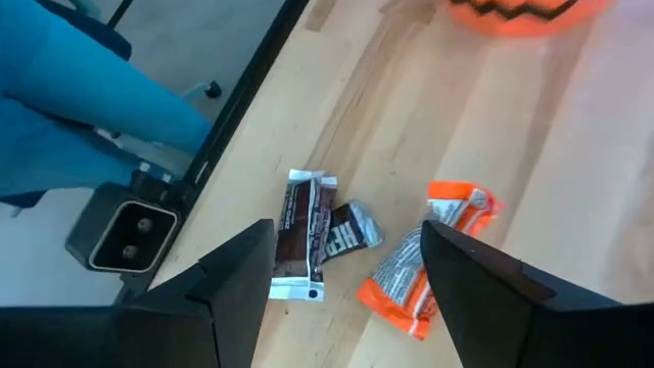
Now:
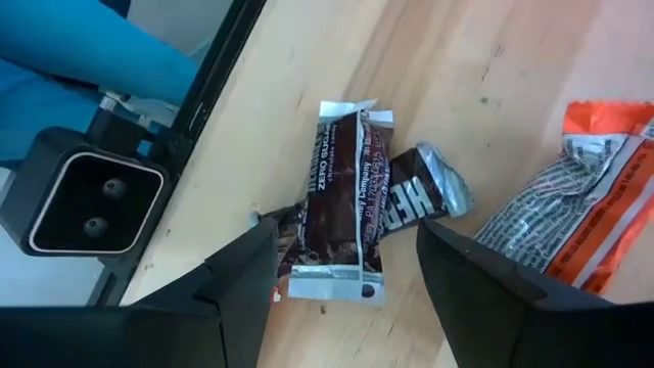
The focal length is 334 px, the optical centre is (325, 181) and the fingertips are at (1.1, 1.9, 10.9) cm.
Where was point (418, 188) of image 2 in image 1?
[348, 229]
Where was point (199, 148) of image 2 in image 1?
[203, 197]
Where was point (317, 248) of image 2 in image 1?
[282, 267]
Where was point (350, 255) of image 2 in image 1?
[302, 271]
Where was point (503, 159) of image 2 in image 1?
[402, 211]
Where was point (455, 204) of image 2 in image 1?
[371, 240]
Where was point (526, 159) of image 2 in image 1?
[416, 212]
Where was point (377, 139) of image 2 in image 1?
[324, 197]
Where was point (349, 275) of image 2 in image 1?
[301, 283]
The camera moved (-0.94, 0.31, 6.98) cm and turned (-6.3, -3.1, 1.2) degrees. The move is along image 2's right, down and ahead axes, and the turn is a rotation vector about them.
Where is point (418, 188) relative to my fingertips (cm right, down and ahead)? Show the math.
In image 1: (348, 229)
Lens distortion: small
Corrected for the turn = (348, 229) rotated by (6.3, 3.1, -1.2) degrees = (367, 191)
Parallax in x = 367 - 418 = -51 px
Pixels from centre = 367 - 325 = 42 px
Depth = (focal length × move right - pixels from centre × move ahead) / parallax = (334 × (-0.94) - 42 × 6.98) / (-51) = (-313.96 - 293.16) / (-51) = -607.12 / (-51) = 11.9 cm
Right of the camera = (x - centre x) × depth / focal length = (418 - 325) × 11.9 / 334 = 3.3 cm
Down from the camera = (y - centre y) × depth / focal length = (188 - 181) × 11.9 / 334 = 0.2 cm
From the fingertips = (right, down, depth) - fingertips = (3.3, 0.2, 11.9) - (1.1, 1.9, 10.9) = (2.2, -1.7, 1.0) cm
Would closing now pinch that exact spot? maybe
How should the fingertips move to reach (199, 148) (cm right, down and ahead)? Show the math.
In image 1: (203, 197)
Lens distortion: small
Corrected for the turn = (203, 197) rotated by (6.3, 3.1, -1.2) degrees = (223, 163)
Parallax in x = 223 - 199 = 24 px
Pixels from centre = 223 - 325 = -102 px
Depth = (focal length × move right - pixels from centre × move ahead) / parallax = (334 × (-0.94) - (-102) × 6.98) / 24 = (-313.96 - (-711.96)) / 24 = 398 / 24 = 16.6 cm
Right of the camera = (x - centre x) × depth / focal length = (199 - 325) × 16.6 / 334 = -6.3 cm
Down from the camera = (y - centre y) × depth / focal length = (148 - 181) × 16.6 / 334 = -1.6 cm
From the fingertips = (right, down, depth) - fingertips = (-6.3, -1.6, 16.6) - (1.1, 1.9, 10.9) = (-7.4, -3.5, 5.7) cm
Would closing now pinch that exact spot? no
